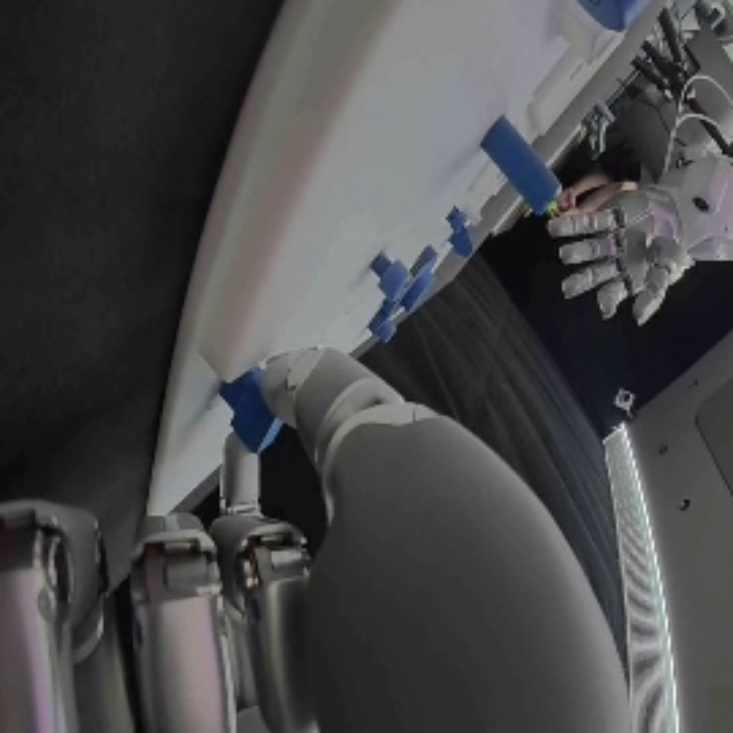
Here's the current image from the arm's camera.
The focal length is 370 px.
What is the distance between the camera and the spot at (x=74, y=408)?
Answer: I'd say 8.7 centimetres.
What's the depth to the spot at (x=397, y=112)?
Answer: Roughly 8.6 centimetres from the viewpoint.
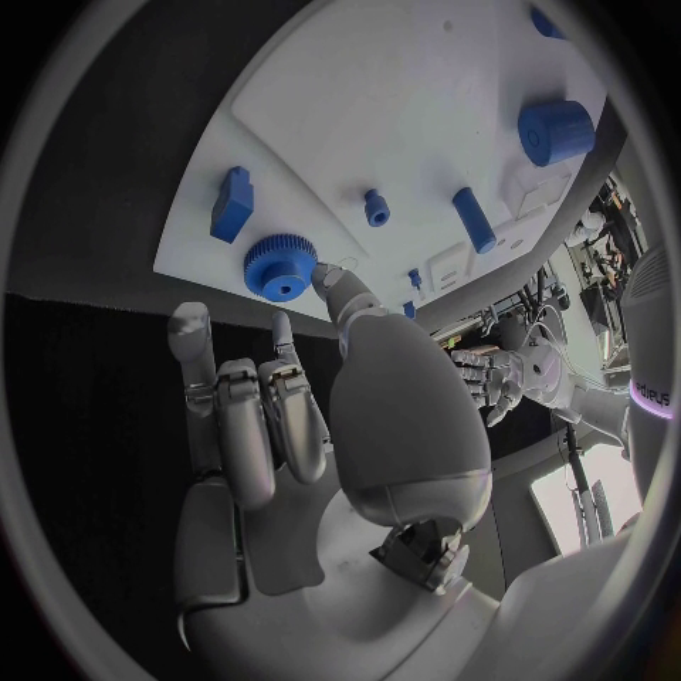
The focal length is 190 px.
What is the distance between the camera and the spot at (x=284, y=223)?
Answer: I'd say 11.5 centimetres.
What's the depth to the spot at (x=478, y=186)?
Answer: Roughly 9.8 centimetres from the viewpoint.
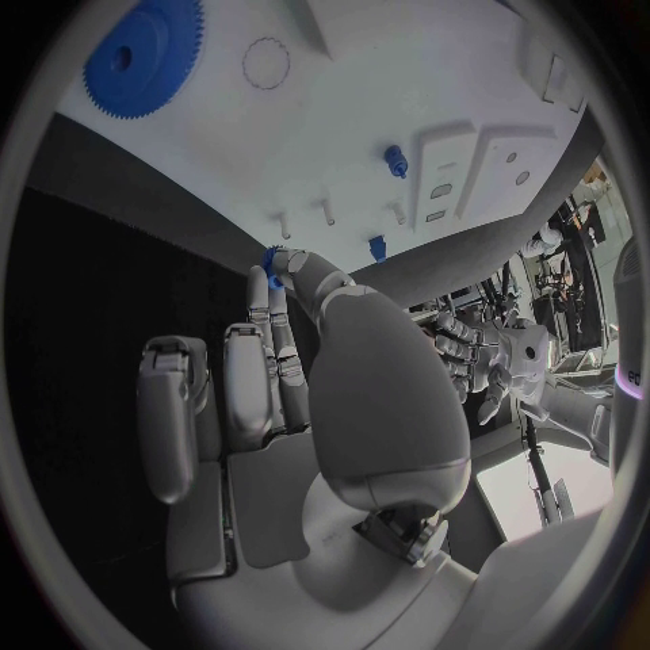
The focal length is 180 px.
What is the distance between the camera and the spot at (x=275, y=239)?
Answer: I'd say 17.9 centimetres.
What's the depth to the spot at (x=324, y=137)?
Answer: Roughly 9.6 centimetres from the viewpoint.
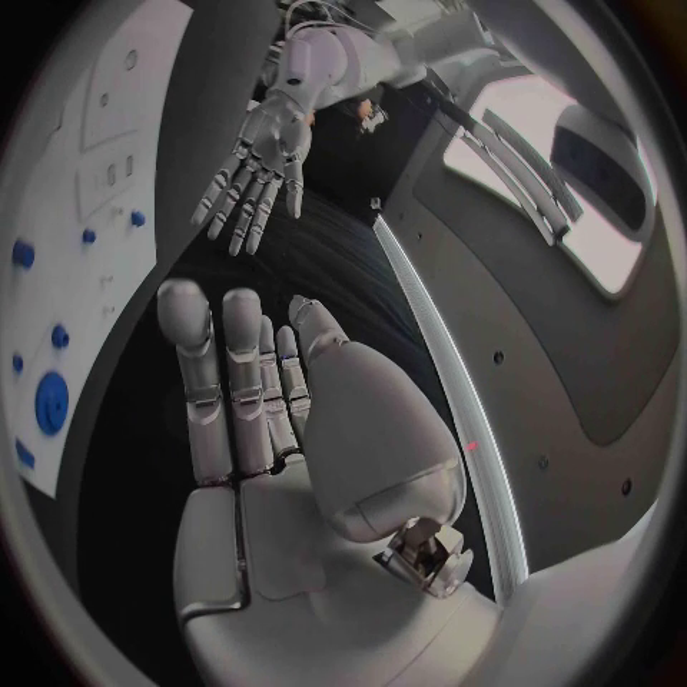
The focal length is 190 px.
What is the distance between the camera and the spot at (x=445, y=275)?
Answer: I'd say 152.5 centimetres.
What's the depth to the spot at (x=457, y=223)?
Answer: Roughly 145.6 centimetres from the viewpoint.
